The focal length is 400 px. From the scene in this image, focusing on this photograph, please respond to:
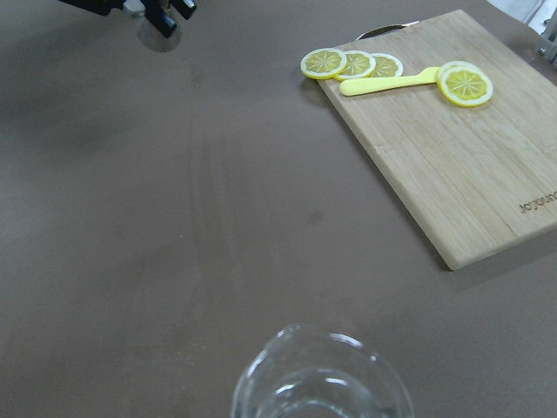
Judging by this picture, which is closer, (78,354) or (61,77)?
(78,354)

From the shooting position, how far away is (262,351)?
0.335 meters

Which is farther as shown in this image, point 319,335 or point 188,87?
point 188,87

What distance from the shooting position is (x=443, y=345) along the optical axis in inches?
12.96

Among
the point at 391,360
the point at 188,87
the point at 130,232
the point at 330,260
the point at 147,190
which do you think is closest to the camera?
the point at 391,360

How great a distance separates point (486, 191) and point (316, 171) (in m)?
0.169

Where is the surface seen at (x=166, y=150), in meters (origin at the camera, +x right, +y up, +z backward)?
(-0.132, 0.067, -0.472)

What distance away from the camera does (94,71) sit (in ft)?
1.859

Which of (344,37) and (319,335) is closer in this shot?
(319,335)

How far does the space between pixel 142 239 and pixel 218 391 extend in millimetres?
168

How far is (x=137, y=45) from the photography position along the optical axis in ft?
1.955

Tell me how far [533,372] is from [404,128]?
0.854 feet

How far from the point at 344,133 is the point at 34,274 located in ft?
1.170

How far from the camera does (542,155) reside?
0.411 m

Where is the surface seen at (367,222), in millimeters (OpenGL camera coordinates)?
(87, -15, -399)

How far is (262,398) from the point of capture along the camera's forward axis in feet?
1.037

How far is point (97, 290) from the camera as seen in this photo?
14.80 inches

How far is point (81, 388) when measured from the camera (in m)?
0.327

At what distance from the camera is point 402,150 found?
42.7cm

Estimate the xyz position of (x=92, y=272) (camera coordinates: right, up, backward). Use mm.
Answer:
(-180, -62, -387)

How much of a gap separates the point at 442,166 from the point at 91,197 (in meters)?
0.373

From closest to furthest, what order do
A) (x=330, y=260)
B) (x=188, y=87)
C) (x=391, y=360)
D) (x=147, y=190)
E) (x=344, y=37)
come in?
1. (x=391, y=360)
2. (x=330, y=260)
3. (x=147, y=190)
4. (x=188, y=87)
5. (x=344, y=37)

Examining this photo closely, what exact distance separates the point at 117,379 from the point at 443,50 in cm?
52.1
